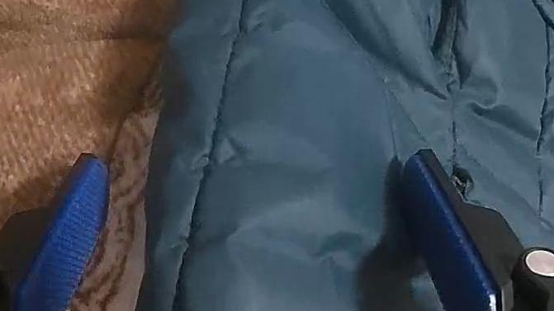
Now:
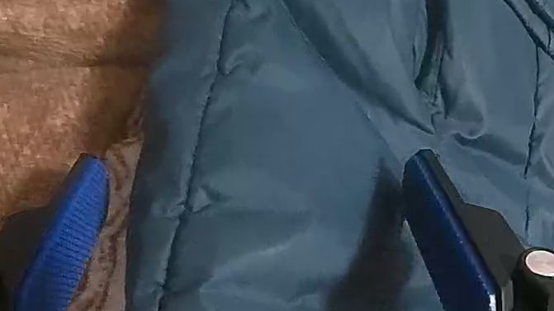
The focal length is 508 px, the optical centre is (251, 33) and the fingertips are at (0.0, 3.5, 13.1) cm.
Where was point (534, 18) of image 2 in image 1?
out of view
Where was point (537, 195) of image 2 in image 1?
[550, 170]
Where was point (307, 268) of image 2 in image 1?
[331, 225]
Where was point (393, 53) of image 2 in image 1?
[409, 21]
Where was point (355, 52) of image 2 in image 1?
[372, 18]
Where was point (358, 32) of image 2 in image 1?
out of view
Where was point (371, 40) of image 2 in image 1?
[387, 7]
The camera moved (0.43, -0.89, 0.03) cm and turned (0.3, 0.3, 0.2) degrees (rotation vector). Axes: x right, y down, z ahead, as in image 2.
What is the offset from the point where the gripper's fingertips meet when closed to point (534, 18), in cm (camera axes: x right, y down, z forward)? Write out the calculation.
In image 1: out of view, so can't triangulate
Estimated depth ≈ 19.8 cm
Right of the camera ≈ 12.4 cm
Down from the camera ≈ -0.7 cm
From the fingertips = (right, down, depth) - fingertips = (12.4, -0.7, 19.8) - (0.0, 3.5, 13.1) = (12.4, -4.2, 6.7) cm
Between the fingers? no
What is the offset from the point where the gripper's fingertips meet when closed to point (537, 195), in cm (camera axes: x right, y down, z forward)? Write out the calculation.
In image 1: (550, 170)
Lens distortion: too large to triangulate
Estimated depth ≈ 17.4 cm
Right of the camera ≈ 11.6 cm
Down from the camera ≈ 6.5 cm
From the fingertips = (right, down, depth) - fingertips = (11.6, 6.5, 17.4) - (0.0, 3.5, 13.1) = (11.6, 3.0, 4.3) cm
Between the fingers? no
